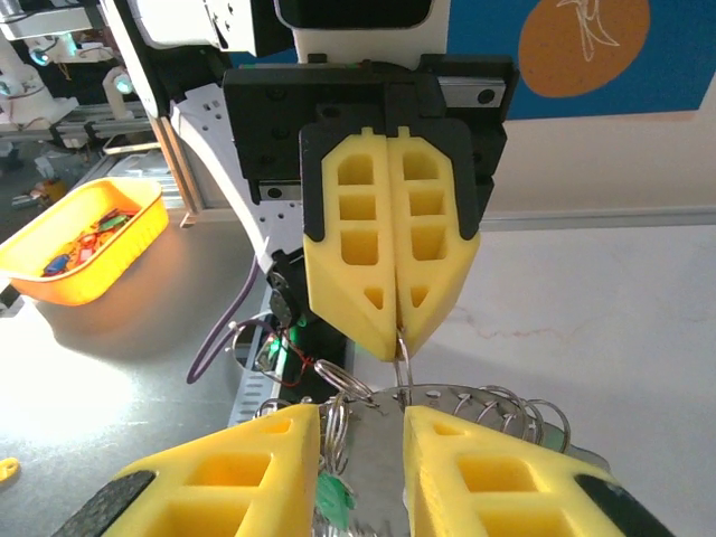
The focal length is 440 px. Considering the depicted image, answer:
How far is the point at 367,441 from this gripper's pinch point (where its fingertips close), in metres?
0.040

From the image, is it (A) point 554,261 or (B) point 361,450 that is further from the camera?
(A) point 554,261

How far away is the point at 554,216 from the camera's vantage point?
0.705 metres

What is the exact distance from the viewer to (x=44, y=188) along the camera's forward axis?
245.7cm

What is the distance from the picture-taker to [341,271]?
11.9 cm

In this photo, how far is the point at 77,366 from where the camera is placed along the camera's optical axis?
1.754ft

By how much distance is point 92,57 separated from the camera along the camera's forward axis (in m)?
0.997

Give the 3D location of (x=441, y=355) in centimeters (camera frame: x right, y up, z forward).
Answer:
(9.9, -10.0, 50.7)

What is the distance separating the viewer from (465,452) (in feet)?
0.233

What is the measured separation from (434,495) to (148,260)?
2.305 feet

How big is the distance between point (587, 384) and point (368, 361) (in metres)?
0.236

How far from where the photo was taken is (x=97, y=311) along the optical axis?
60.3 cm

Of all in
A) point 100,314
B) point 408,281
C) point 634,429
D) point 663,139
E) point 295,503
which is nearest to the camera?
point 295,503

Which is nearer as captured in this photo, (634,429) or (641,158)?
(634,429)

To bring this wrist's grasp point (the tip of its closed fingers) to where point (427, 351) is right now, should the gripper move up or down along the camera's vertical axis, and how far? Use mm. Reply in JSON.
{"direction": "down", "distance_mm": 63}

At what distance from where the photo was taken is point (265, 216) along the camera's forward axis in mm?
431

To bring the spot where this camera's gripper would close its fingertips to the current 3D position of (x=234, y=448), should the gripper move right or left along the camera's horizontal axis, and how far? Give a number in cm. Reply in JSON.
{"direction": "left", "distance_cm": 2.1}

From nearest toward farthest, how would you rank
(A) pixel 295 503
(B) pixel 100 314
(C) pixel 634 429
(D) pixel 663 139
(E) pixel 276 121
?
(A) pixel 295 503 → (E) pixel 276 121 → (C) pixel 634 429 → (B) pixel 100 314 → (D) pixel 663 139

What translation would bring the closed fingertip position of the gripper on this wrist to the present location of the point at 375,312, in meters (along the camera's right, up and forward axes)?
(0.004, 0.022, 0.023)

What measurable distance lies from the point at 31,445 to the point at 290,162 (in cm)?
49.1

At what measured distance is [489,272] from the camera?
0.599 metres

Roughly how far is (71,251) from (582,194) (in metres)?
0.841

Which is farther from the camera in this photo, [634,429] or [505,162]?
[505,162]

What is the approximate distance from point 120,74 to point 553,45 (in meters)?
0.948

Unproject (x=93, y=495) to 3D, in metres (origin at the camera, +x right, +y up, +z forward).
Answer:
(-0.252, -0.217, 0.417)

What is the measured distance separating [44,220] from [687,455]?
86.2 cm

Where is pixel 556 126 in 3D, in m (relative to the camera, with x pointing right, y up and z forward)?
(0.301, 0.212, 0.655)
